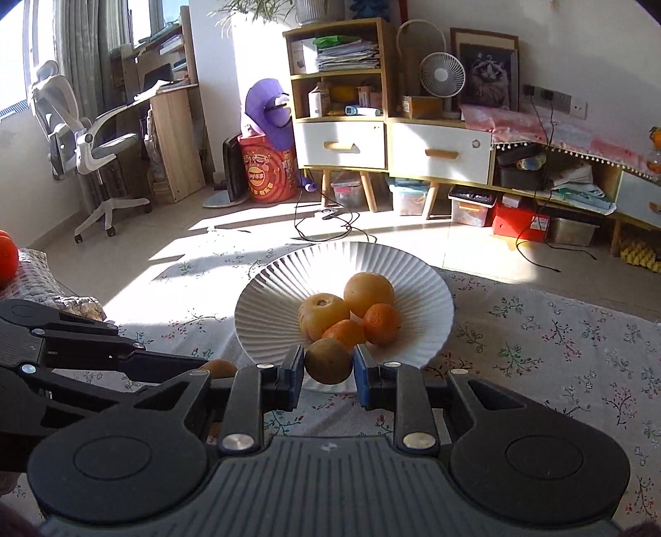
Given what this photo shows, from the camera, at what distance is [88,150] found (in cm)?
109.8

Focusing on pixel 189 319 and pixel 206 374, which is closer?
pixel 206 374

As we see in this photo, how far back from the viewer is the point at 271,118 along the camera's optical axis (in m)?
1.174

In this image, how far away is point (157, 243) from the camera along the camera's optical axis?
4.111 feet

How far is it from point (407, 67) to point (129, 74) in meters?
2.060

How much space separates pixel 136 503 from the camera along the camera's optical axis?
0.104 ft

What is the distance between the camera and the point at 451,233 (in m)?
1.074

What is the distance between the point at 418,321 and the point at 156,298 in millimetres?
328

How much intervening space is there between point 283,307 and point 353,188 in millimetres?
1024

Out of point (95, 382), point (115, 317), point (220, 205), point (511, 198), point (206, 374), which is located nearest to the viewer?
point (206, 374)

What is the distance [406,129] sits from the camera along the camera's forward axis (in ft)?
3.155

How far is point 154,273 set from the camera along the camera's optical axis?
1.043 metres

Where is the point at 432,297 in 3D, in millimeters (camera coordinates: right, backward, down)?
(103, -290, 16)

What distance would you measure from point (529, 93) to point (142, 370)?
1.406 metres

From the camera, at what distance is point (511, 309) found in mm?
308

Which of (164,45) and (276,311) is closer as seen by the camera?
(276,311)

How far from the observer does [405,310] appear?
29.9 cm

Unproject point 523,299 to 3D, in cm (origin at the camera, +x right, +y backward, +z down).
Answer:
(23.5, -31.6, 2.2)

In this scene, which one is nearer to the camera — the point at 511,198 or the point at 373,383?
the point at 373,383

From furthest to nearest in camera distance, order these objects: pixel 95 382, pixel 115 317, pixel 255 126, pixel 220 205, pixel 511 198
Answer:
1. pixel 220 205
2. pixel 255 126
3. pixel 511 198
4. pixel 115 317
5. pixel 95 382

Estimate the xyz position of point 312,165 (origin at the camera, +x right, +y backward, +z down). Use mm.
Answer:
(-62, -1200, -470)

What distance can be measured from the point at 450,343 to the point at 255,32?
63.93 inches

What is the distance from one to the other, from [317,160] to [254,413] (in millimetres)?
1224
